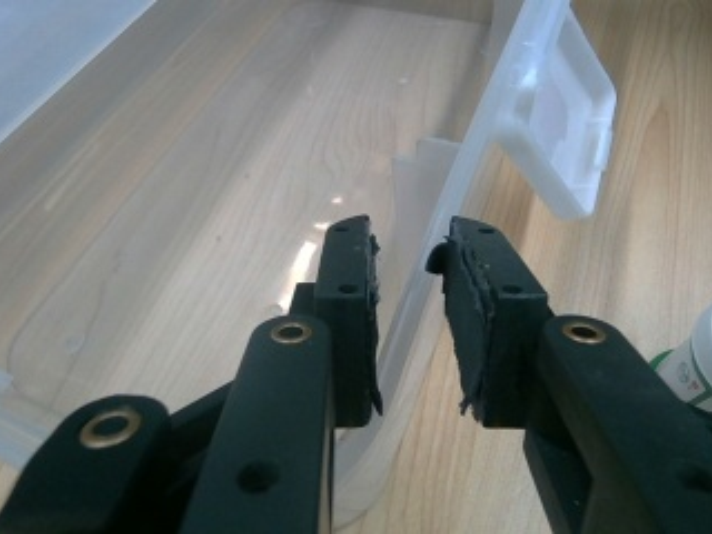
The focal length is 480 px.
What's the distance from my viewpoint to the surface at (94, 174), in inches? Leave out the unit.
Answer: 10.8
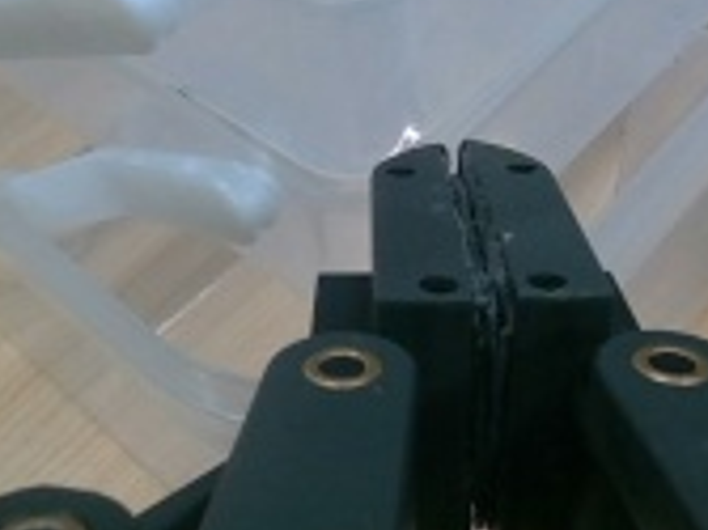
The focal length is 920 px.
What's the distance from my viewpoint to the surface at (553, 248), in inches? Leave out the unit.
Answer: 3.6
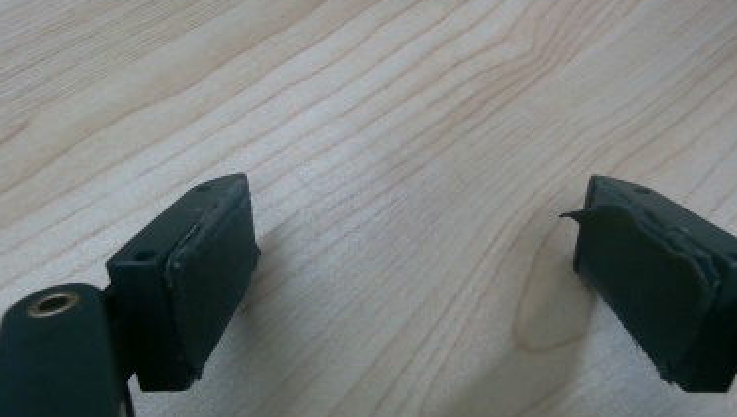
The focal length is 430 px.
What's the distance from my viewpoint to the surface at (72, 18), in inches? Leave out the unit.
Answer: 5.5
